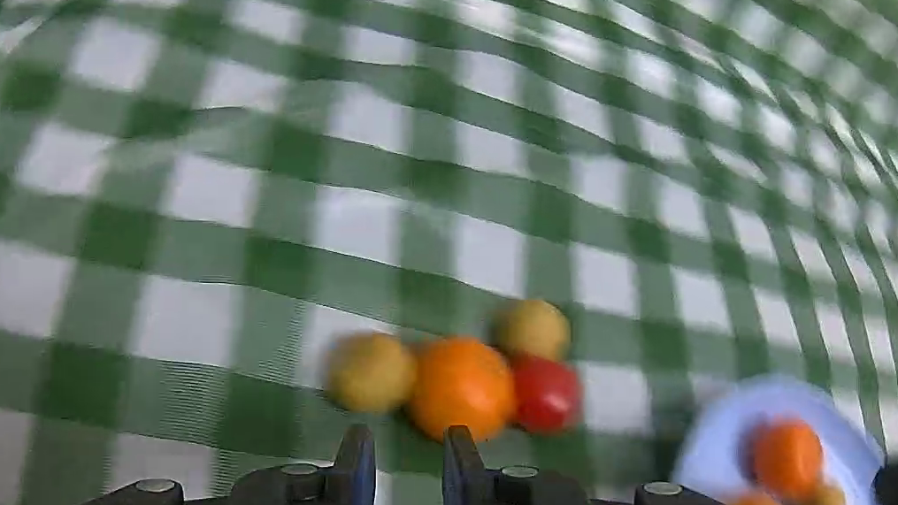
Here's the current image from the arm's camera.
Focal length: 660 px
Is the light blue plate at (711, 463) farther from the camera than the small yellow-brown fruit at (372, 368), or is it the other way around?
The light blue plate, by depth.
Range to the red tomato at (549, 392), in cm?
The camera is 23.9 cm from the red tomato at (549, 392).
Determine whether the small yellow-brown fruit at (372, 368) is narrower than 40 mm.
yep
